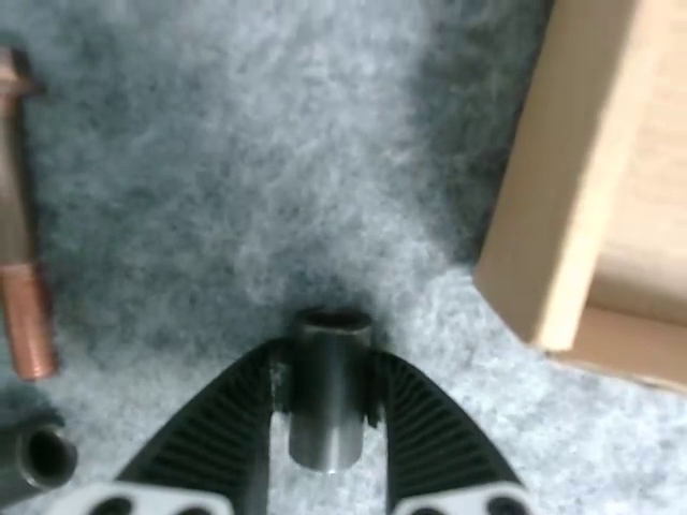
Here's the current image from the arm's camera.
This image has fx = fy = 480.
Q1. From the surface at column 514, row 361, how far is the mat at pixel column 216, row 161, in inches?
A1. ~3.2 inches

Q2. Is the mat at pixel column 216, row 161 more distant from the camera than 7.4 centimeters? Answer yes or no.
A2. yes

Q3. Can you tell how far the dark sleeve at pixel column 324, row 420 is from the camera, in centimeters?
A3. It's 10.5 centimeters away.

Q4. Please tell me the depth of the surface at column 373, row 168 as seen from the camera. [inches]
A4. 4.2 inches or so.

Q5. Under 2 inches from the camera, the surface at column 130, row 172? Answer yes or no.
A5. no

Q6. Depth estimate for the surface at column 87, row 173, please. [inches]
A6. Roughly 4.2 inches from the viewpoint.

